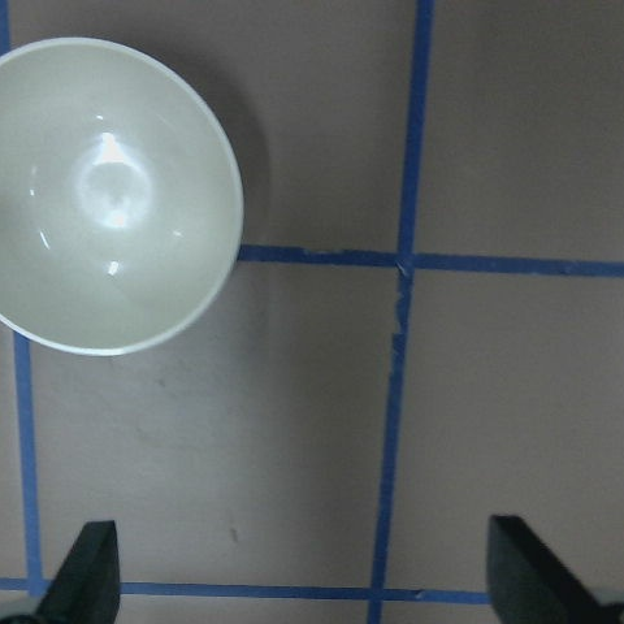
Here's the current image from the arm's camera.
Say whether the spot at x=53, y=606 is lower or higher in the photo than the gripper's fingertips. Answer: Lower
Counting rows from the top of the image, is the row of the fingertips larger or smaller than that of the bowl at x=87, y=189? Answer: Larger
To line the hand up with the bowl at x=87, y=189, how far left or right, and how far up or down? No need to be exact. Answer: 0.11 m left, 0.11 m up
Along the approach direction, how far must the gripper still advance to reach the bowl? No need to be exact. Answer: About 0.22 m
